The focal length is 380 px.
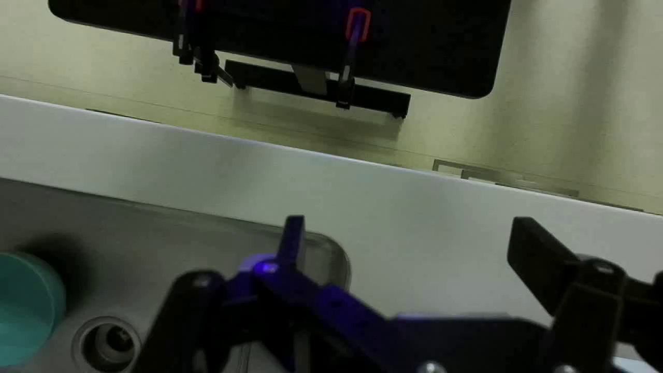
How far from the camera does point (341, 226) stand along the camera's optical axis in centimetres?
47.9

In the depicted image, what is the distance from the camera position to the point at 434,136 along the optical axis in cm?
147.0

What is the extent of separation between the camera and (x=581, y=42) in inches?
56.93

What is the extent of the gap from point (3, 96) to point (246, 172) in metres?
0.30

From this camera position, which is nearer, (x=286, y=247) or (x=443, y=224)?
(x=286, y=247)

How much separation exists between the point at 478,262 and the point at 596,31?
1.43m

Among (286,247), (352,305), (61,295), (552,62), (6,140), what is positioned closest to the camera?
(352,305)

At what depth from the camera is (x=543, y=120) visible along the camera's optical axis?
1470 mm

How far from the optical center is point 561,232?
49.4cm

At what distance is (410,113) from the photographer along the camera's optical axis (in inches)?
57.57

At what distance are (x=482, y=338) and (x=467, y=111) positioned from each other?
58.85 inches

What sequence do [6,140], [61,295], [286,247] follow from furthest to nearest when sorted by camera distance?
[61,295] → [6,140] → [286,247]

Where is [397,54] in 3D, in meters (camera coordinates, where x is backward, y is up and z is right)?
(-0.537, 0.190, 0.089)

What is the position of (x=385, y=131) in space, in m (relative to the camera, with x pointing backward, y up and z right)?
(-1.466, 0.218, 0.200)

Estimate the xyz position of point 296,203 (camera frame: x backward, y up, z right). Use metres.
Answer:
(-0.472, -0.019, -0.046)

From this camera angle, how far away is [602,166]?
1.49 m

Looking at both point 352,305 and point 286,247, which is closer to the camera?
point 352,305

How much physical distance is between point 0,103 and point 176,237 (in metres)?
0.28

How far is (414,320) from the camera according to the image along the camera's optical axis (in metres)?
0.10

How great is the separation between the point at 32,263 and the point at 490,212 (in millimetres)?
658

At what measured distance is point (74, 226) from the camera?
1.990ft

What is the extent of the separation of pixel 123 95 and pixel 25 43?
0.43 metres

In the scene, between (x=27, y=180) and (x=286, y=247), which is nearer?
(x=286, y=247)
